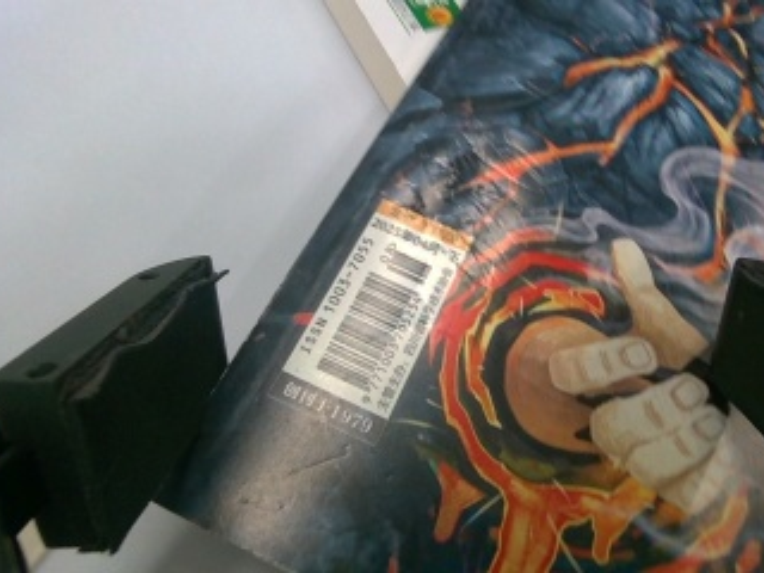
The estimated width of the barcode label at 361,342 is 2 centimeters.
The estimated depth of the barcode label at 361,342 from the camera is 9 centimeters.
